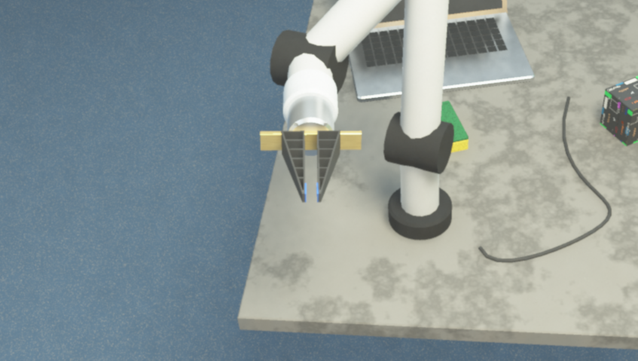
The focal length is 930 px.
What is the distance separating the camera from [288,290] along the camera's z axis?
135.6cm

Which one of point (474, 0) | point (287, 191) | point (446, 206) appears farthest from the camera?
point (474, 0)

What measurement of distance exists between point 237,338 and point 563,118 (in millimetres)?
1170

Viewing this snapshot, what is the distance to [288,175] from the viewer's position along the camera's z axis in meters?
1.541

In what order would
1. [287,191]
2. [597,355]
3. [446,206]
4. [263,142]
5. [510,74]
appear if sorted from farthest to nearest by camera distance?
[597,355]
[510,74]
[287,191]
[446,206]
[263,142]

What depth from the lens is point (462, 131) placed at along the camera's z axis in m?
1.542

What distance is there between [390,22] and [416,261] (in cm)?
61.2

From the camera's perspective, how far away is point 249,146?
2.985 meters

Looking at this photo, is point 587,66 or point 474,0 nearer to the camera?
point 587,66

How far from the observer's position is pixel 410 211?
1397 millimetres

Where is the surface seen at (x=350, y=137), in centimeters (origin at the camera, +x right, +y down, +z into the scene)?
(3.7, -5.0, 107.9)

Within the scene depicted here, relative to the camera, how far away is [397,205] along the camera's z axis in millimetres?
1417

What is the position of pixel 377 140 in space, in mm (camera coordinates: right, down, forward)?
(99, -68, 1587)

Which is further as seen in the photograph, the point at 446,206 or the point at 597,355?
the point at 597,355

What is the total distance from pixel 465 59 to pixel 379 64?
16.0 centimetres

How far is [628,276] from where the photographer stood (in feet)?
4.338

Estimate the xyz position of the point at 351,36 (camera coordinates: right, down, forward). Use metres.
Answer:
(0.041, -0.184, 1.187)

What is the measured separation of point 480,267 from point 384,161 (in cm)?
27.7

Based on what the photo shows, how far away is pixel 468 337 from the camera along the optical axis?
1.292 meters

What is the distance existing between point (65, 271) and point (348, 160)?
1367 millimetres

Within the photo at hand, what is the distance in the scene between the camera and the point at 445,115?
1576 millimetres

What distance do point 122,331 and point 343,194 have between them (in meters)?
1.185
